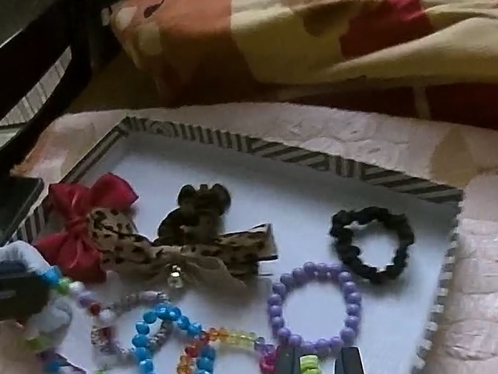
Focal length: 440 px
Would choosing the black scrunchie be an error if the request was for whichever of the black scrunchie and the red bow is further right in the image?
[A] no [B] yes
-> [A] no
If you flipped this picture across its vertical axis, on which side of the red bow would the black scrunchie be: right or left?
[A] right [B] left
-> [B] left
